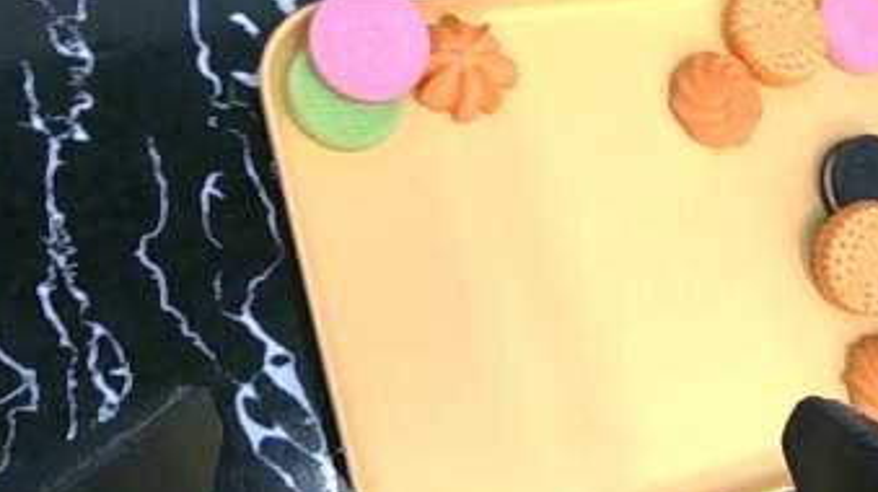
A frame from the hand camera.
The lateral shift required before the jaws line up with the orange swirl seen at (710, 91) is 81 mm to the right.
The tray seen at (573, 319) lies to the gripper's right.
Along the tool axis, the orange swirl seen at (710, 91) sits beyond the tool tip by 254 mm.
